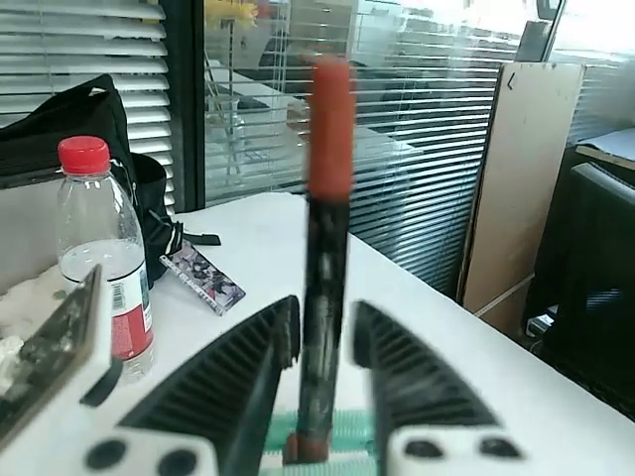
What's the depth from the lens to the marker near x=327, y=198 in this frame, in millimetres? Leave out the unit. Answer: 119
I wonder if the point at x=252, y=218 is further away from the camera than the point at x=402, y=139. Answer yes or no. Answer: No
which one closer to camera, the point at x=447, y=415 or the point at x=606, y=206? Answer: point at x=447, y=415
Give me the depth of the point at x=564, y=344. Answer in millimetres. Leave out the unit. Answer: 655
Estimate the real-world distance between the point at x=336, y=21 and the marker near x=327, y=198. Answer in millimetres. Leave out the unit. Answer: 744
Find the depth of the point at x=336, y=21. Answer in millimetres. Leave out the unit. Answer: 769
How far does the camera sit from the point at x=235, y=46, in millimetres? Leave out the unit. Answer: 682
